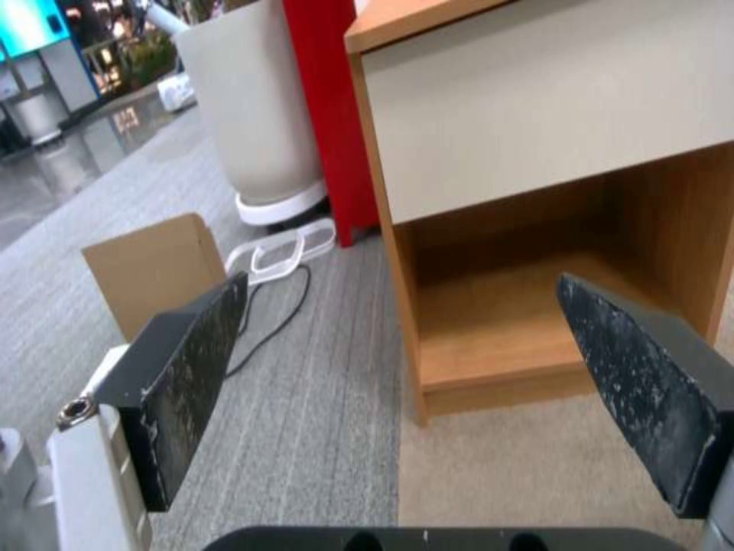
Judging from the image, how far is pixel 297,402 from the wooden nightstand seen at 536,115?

0.53 m

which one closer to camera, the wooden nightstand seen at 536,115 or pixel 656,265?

The wooden nightstand seen at 536,115

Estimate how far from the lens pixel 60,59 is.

4.71 m

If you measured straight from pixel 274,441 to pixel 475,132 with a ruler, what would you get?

0.50 m

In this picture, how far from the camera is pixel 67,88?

4.75 m

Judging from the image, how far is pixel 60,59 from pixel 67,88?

0.27 m

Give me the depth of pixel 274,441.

0.65 m

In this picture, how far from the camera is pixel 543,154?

0.39 m

